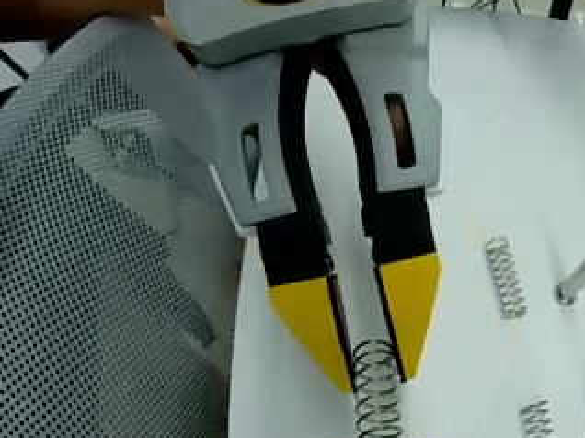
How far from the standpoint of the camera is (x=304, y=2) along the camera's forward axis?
0.099 m

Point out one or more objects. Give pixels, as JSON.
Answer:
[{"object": "thin metal spring", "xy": [376, 405]}]

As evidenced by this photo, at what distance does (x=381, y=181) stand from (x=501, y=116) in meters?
0.256

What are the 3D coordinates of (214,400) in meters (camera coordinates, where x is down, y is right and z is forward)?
(0.122, -0.059, 0.248)

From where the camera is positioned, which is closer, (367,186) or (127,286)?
(367,186)

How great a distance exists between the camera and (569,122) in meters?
0.296

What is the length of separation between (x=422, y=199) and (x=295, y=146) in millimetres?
48

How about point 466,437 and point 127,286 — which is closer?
point 466,437

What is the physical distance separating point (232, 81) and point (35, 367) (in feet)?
0.497

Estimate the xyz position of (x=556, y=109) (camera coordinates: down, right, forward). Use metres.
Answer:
(-0.119, 0.248, 0.309)

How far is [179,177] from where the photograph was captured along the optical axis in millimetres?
283

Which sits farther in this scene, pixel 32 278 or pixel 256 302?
pixel 256 302

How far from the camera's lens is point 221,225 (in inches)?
12.62

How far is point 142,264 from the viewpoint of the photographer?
23.2 cm

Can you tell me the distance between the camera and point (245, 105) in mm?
130

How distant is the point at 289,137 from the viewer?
0.136 m

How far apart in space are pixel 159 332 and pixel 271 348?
0.238 ft

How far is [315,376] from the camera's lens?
8.28 inches
